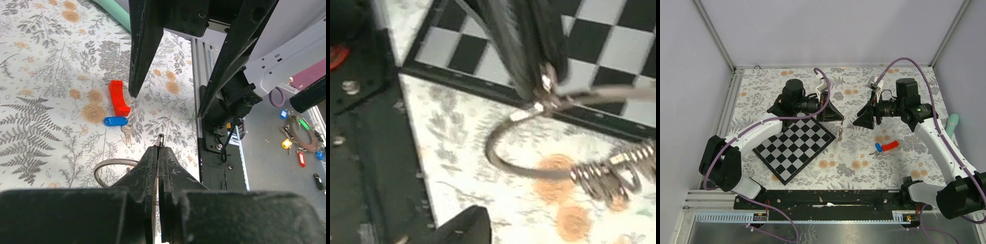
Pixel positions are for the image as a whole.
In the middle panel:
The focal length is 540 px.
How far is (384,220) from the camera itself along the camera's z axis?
0.505 metres

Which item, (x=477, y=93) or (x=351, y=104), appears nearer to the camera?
(x=477, y=93)

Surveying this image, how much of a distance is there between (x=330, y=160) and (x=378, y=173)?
6.3 centimetres

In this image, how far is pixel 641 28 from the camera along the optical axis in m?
0.415

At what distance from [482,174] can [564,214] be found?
3.42 inches

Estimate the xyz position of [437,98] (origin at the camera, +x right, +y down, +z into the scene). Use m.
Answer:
(-0.049, -0.022, 0.525)

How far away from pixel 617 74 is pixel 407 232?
22.9 centimetres

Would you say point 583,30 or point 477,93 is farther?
point 477,93

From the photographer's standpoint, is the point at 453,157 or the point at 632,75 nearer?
the point at 632,75

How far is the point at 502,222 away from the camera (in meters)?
0.444

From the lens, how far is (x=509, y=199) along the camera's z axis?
17.60 inches

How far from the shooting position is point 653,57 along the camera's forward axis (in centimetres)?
40.1

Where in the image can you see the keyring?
(630, 171)

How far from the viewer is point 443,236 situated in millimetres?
119

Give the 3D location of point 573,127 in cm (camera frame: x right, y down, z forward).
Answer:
(6.7, 0.4, 43.9)

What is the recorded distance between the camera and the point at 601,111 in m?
0.409

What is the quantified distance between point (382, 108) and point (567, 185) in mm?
218

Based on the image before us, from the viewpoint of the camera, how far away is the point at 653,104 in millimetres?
389
